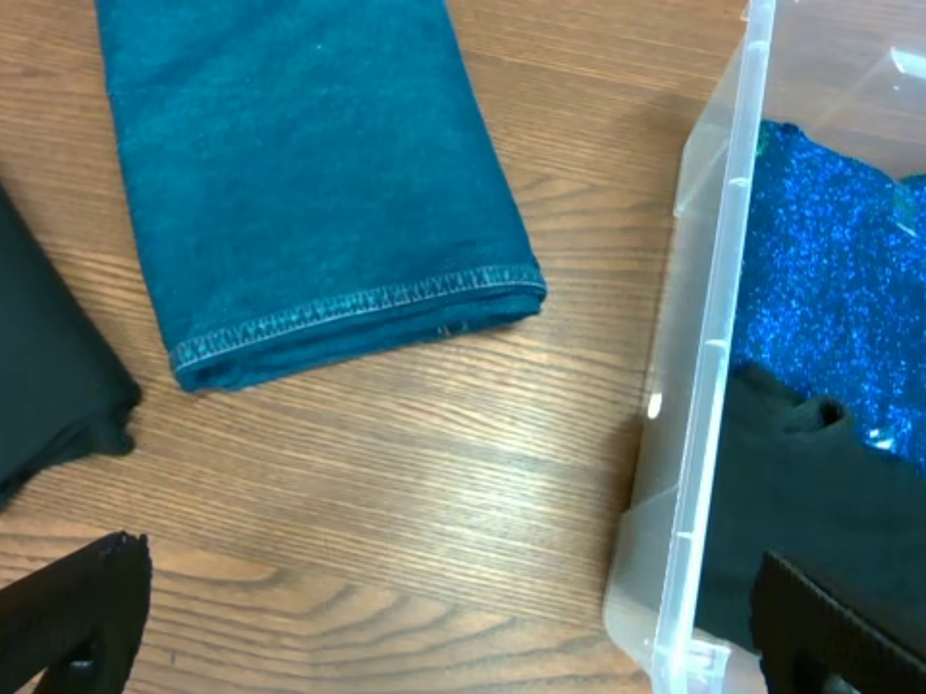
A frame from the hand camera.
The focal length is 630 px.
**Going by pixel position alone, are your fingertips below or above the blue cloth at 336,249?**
below

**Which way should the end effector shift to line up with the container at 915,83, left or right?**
right

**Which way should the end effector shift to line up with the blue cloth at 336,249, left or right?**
left

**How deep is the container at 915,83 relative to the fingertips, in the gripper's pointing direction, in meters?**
approximately 0.323 meters

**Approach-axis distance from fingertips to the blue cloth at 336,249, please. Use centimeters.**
approximately 26.0 centimeters

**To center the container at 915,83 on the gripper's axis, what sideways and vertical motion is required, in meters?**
0.273 meters to the right and 0.052 meters up

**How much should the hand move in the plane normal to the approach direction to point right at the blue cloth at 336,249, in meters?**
0.060 meters to the left and 0.030 meters down

